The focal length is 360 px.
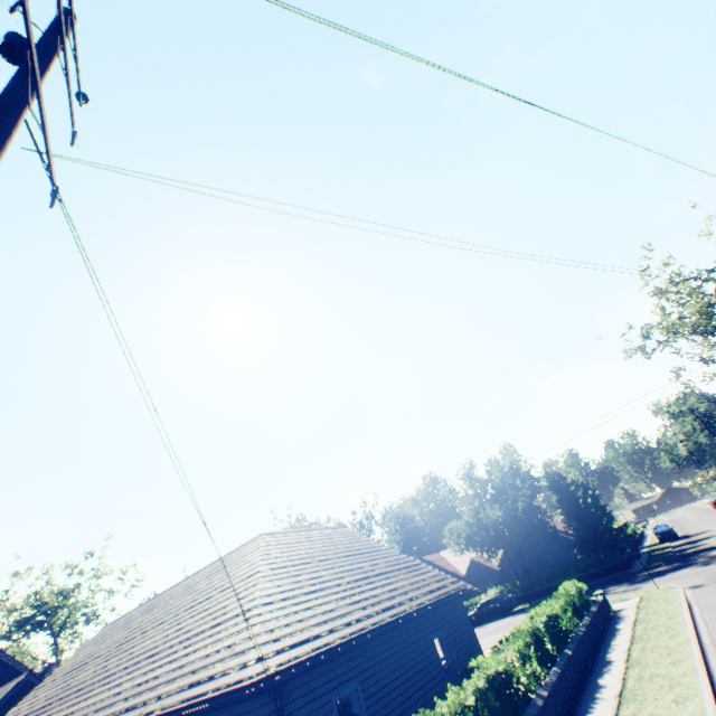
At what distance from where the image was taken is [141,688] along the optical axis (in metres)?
10.1

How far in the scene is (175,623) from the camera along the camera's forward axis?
1291 centimetres

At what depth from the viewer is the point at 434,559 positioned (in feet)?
167

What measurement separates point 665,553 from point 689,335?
21117mm

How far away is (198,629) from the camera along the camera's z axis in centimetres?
1097

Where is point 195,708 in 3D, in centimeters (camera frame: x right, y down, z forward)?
(-334, 720, 735)

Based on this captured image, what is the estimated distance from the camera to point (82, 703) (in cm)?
1236

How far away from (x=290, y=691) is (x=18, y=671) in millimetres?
42928

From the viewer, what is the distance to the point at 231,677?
24.6 feet

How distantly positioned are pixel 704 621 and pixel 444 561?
43.5 m

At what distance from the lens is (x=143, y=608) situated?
1838 cm

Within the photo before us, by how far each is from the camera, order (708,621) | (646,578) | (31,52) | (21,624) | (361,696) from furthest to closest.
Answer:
(21,624) → (646,578) → (708,621) → (361,696) → (31,52)

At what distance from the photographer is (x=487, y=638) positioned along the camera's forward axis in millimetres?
24406

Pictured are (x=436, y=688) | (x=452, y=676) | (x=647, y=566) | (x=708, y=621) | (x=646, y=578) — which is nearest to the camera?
(x=436, y=688)

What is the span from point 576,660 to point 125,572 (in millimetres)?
58406

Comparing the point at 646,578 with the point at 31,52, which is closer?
the point at 31,52

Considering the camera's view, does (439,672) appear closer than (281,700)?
No

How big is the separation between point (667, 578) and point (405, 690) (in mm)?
21210

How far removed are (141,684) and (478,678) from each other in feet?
31.0

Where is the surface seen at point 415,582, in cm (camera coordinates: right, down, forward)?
(225, 875, 1397)

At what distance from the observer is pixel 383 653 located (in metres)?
10.1

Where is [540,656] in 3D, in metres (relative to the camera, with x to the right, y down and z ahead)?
(5.96, 9.72, 11.67)

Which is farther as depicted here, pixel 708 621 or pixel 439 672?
pixel 708 621
